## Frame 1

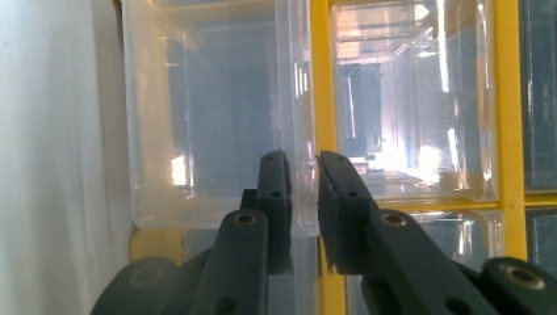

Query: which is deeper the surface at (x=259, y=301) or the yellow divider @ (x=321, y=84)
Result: yellow divider @ (x=321, y=84)
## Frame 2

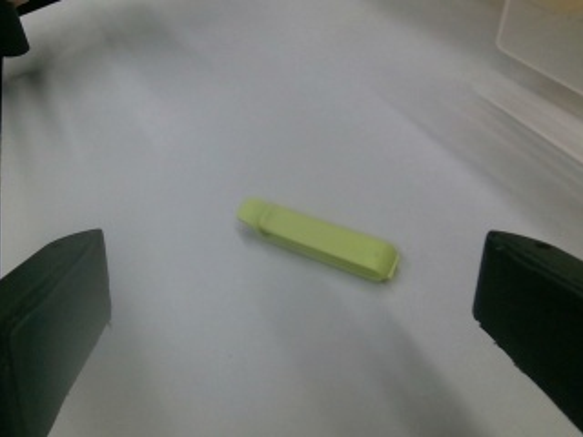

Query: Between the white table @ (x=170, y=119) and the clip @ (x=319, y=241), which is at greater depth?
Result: white table
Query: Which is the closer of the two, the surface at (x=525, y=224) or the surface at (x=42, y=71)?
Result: surface at (x=525, y=224)
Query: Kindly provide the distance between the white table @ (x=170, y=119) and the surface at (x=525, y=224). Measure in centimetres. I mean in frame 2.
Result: 19.1
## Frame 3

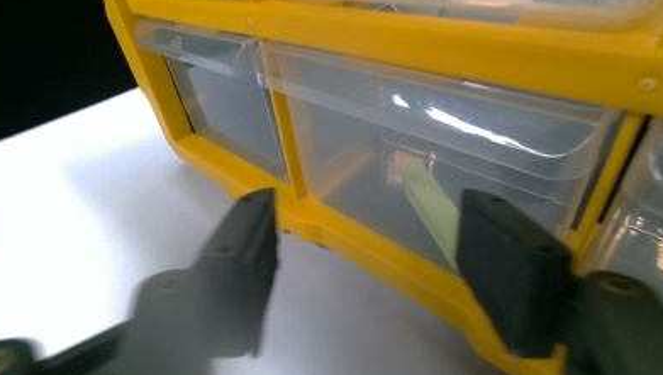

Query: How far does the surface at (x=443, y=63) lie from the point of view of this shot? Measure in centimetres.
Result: 9.4
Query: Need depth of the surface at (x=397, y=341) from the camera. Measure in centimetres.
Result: 15.1
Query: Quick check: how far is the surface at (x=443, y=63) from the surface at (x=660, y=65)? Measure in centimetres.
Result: 4.3
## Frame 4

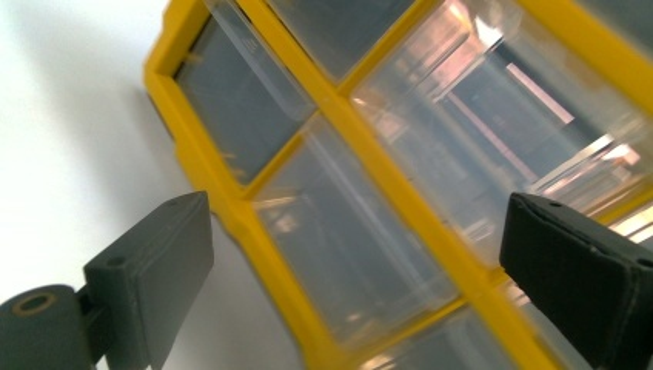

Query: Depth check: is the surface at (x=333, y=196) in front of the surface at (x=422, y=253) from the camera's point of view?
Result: no
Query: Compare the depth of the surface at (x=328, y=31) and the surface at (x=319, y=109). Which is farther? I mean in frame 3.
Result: surface at (x=319, y=109)
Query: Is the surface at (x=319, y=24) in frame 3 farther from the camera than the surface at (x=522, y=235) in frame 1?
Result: no
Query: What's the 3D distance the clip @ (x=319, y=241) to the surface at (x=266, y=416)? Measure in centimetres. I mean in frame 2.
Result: 6.6
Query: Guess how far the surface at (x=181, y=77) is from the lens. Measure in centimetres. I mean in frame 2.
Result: 25.9
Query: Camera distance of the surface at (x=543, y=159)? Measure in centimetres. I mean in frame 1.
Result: 15.9
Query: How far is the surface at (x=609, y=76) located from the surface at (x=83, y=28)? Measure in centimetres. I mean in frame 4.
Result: 34.0
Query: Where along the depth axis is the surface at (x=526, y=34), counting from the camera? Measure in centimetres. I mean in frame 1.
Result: 15.5
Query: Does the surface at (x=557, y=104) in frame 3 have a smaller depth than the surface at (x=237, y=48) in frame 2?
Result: yes
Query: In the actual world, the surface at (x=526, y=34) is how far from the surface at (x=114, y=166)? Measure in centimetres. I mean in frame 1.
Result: 23.4
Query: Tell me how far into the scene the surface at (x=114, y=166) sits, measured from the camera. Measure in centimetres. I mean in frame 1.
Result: 15.2
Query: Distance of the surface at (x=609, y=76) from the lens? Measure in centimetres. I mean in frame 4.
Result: 12.3
